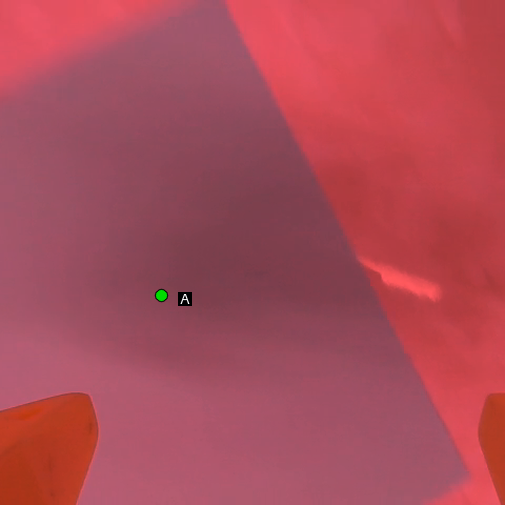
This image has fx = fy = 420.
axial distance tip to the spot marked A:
45 mm
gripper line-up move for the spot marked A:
Left 40 mm / up 4 mm
